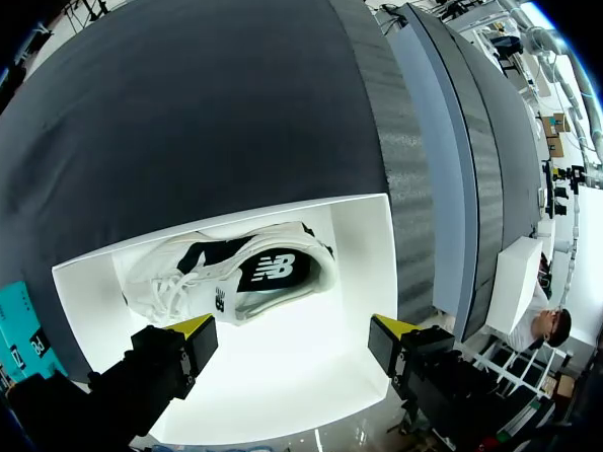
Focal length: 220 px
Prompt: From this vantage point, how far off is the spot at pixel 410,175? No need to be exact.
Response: It's about 37 centimetres away.

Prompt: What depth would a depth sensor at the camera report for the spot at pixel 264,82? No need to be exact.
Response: Approximately 29 centimetres.

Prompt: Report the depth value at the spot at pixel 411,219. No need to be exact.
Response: Close to 38 centimetres.

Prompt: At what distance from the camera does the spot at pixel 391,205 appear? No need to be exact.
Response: The spot at pixel 391,205 sits about 36 centimetres away.

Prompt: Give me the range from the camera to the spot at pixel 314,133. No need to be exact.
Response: 32 centimetres from the camera.

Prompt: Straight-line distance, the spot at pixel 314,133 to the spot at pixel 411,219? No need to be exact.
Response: Around 24 centimetres, point to point.

